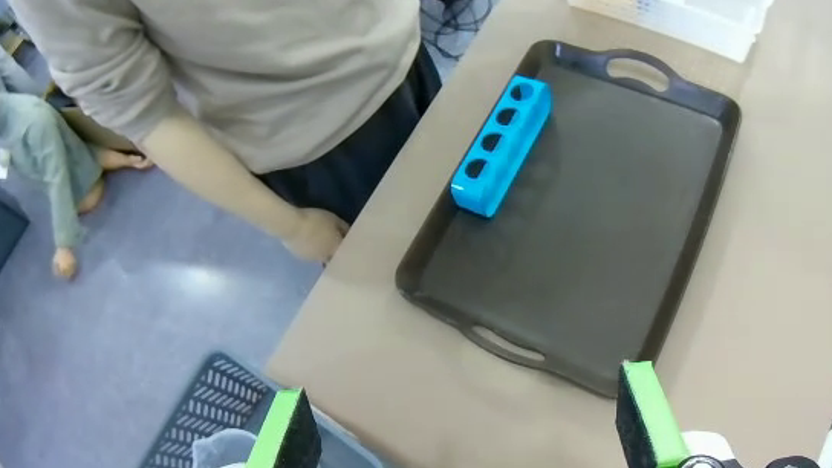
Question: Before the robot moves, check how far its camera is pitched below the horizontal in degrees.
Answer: 61

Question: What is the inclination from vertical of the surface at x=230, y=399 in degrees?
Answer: 2

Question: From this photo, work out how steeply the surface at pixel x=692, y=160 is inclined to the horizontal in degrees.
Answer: 1

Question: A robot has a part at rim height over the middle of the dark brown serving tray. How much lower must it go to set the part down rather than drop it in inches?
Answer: 1.0

